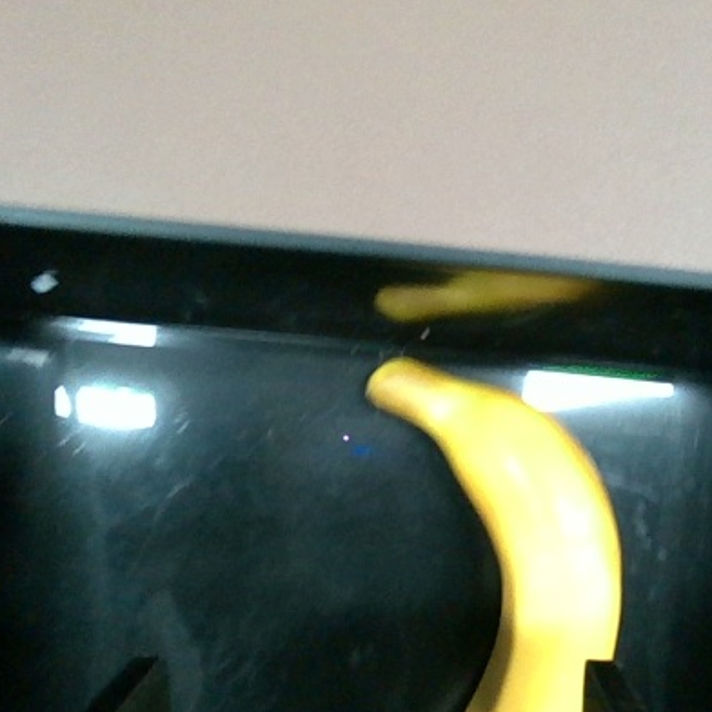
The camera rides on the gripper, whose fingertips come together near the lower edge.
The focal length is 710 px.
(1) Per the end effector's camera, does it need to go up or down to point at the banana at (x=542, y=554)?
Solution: Move up in the image.
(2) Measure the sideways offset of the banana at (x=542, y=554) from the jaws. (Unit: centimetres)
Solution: Should be 4.7 cm right.
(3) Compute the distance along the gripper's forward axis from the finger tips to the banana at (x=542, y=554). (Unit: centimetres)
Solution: Looks like 4.8 cm.
